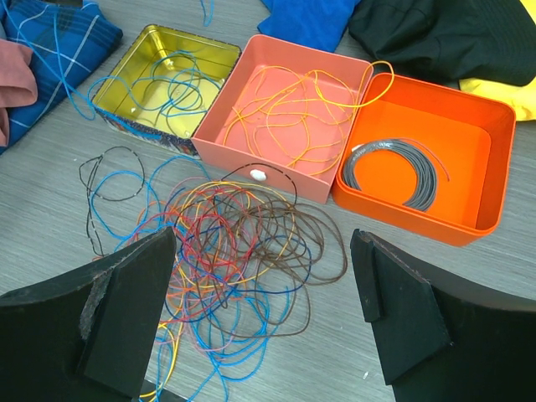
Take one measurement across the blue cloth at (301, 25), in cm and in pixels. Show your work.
Actual size ≈ 14.4 cm
Edges: (258, 25), (346, 25)
Apparent size = 346 − 258 = 88 px
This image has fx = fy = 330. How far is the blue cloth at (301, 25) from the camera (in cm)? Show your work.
Distance = focal length × actual size ÷ apparent size = 330 × 14.4 ÷ 88 = 54.0 cm
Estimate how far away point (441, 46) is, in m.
0.43
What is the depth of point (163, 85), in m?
0.53
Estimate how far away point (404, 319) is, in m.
0.10
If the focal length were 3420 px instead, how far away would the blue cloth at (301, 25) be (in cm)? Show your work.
Distance = focal length × actual size ÷ apparent size = 3420 × 14.4 ÷ 88 = 559.6 cm
